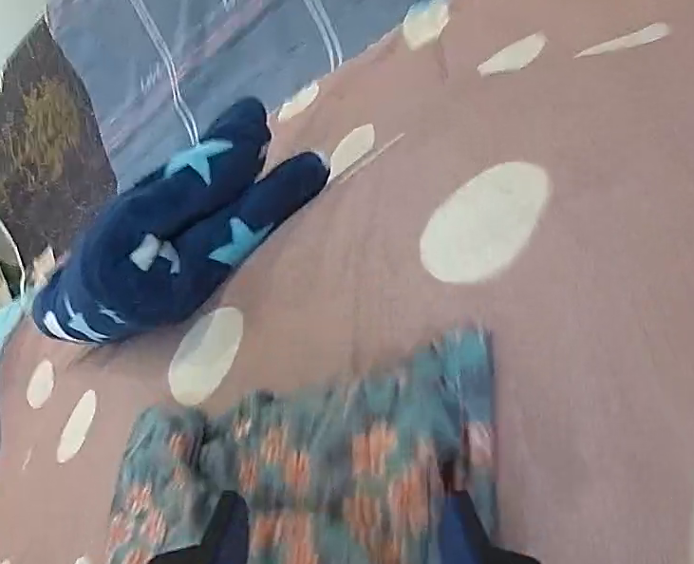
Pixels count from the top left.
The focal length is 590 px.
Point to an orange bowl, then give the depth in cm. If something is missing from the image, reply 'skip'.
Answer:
skip
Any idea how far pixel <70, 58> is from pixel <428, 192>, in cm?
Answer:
110.9
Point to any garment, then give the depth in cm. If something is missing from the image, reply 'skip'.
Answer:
<338, 513>, 20.1 centimeters
